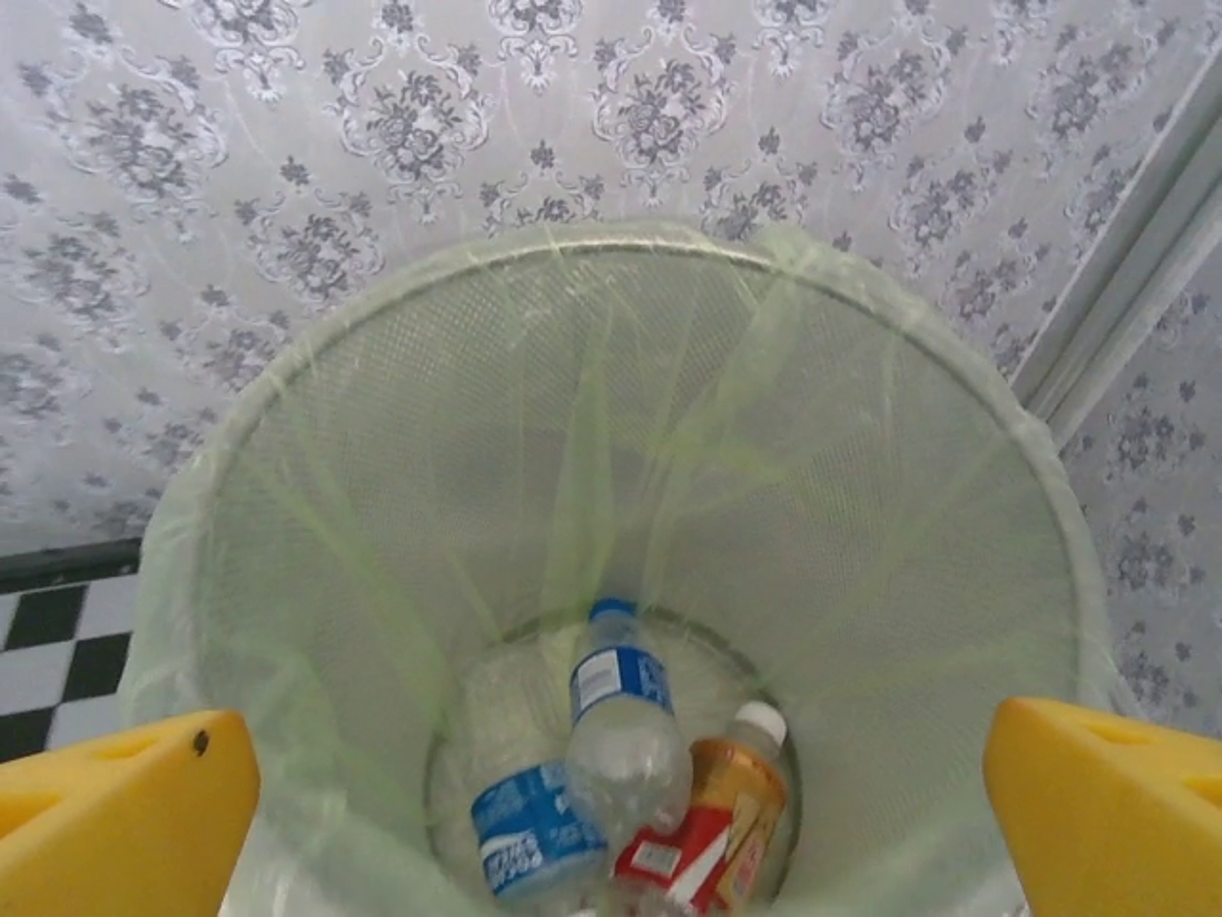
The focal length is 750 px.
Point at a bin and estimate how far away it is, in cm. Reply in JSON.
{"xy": [860, 497], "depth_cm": 31.4}
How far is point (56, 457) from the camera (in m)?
0.445
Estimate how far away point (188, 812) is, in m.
0.081
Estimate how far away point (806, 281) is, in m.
0.287
